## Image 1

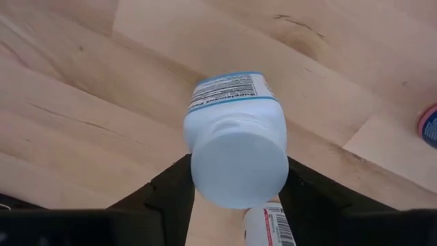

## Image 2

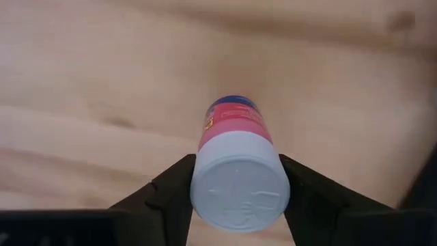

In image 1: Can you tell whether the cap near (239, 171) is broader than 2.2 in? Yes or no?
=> no
